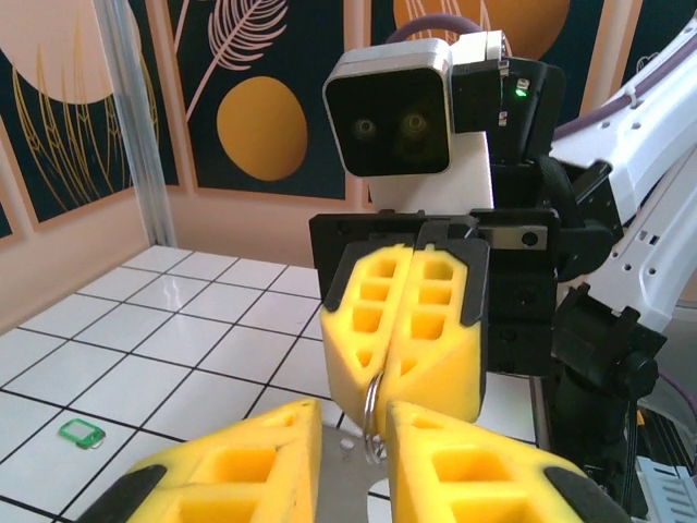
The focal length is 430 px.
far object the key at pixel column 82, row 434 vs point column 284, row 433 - The key at pixel column 82, row 434.
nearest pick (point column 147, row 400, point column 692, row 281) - Point column 147, row 400.
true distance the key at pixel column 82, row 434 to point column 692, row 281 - 837 millimeters.
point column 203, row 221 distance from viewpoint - 883 millimeters.
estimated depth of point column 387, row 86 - 143 millimeters.
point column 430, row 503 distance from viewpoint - 56 millimeters.
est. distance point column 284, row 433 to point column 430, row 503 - 29 millimeters.
